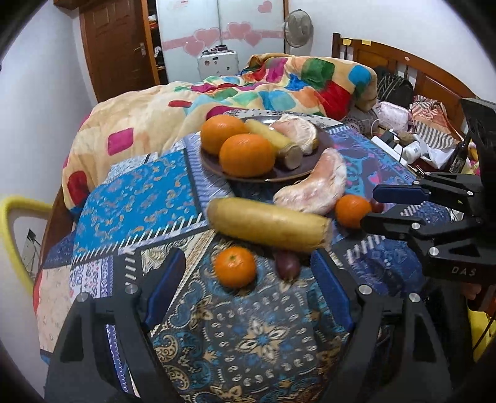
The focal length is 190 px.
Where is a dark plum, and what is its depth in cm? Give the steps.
Pixel: (288, 265)
Opposite edges: (275, 266), (300, 262)
Apparent size = sqrt((300 - 275)**2 + (266 - 262)**2) = 25 px
Real size ~ 2.0 cm
Distance = focal length * real size / apparent size = 190 * 2.0 / 25 = 15.2 cm
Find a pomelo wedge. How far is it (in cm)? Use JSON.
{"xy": [313, 187], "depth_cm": 18.5}
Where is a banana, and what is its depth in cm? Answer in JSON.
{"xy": [268, 223], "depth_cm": 15.1}
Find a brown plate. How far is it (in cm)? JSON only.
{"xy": [214, 166], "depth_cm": 24.0}
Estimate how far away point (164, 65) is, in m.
1.455
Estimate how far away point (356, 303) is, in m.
0.063
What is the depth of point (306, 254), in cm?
15.9
